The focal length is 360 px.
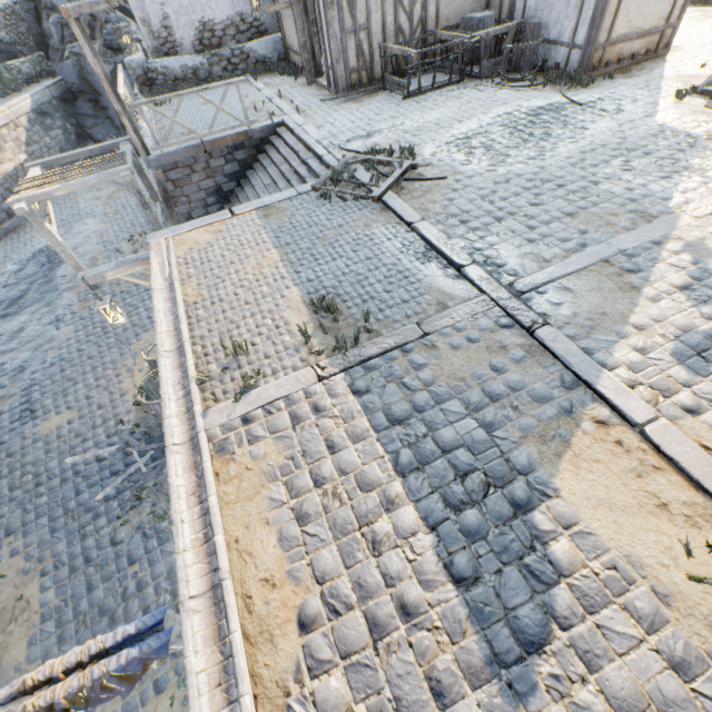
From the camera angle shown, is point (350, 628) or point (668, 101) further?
point (668, 101)

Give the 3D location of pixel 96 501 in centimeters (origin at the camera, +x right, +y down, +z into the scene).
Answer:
(-517, 289, 709)

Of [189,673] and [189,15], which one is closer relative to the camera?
[189,673]

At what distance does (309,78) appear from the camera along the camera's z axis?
1224cm

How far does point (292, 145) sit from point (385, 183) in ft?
14.0

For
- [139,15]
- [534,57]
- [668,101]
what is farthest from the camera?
[139,15]

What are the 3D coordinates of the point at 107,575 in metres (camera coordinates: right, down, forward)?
(-4.32, 3.82, 6.19)

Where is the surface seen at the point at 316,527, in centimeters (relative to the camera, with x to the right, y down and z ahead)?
(-35, 153, 316)

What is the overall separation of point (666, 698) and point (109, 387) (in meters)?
10.7

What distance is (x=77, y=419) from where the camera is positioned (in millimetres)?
8445

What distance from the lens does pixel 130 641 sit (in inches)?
120

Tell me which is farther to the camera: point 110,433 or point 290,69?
point 290,69

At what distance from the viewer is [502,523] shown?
3.01 meters

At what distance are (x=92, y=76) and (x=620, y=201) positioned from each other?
2445cm

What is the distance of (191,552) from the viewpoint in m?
3.13

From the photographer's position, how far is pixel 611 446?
3.30m

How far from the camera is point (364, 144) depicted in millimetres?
8469

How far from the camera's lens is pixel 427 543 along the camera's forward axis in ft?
9.78

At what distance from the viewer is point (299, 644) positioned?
2.66m

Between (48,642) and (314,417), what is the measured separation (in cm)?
617

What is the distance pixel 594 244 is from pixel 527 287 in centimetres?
143

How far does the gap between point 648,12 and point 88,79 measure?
23679 mm

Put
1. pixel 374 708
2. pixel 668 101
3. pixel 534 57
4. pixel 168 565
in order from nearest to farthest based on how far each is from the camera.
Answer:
pixel 374 708, pixel 168 565, pixel 668 101, pixel 534 57
